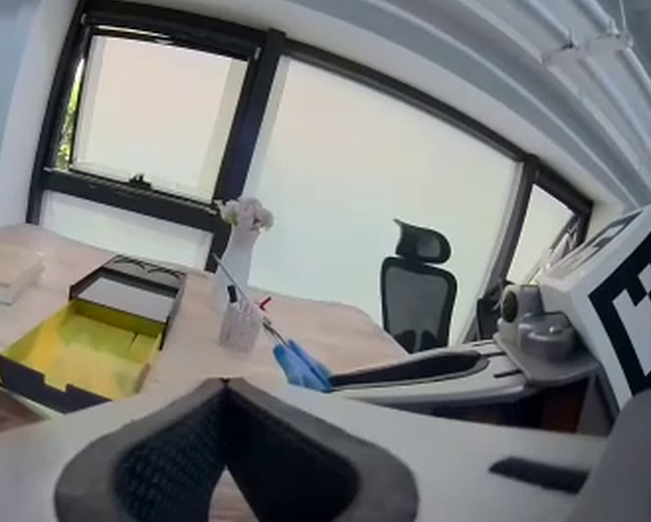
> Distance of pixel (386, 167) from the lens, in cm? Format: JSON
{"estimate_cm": 153}
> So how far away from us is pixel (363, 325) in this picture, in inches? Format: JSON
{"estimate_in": 42}
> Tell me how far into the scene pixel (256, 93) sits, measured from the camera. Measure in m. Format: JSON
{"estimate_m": 1.14}
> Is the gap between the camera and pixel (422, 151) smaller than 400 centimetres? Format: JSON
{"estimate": true}
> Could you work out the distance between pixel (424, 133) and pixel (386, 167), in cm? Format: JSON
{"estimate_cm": 29}
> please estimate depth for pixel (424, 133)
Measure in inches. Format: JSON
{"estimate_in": 61}
